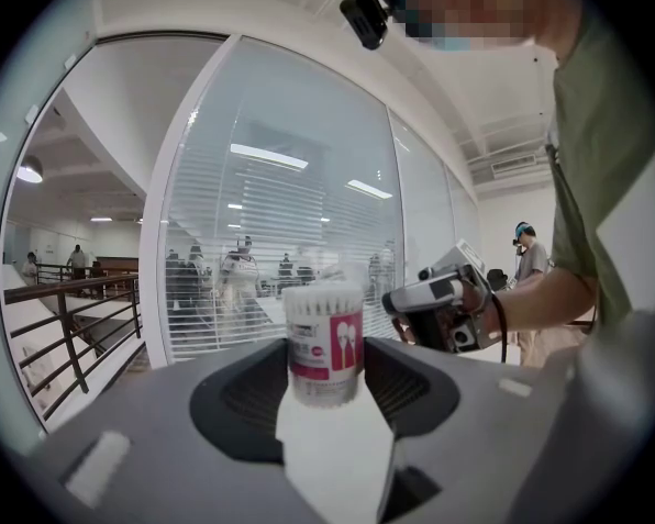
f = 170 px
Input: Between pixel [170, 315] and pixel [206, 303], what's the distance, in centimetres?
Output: Close to 11.5 cm.
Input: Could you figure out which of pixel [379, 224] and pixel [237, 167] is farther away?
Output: That's pixel [379, 224].
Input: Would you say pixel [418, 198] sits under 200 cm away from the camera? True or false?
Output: true
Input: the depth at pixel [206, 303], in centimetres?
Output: Looks like 41.3 cm.
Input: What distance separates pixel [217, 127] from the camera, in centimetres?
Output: Estimated at 40.3 cm.
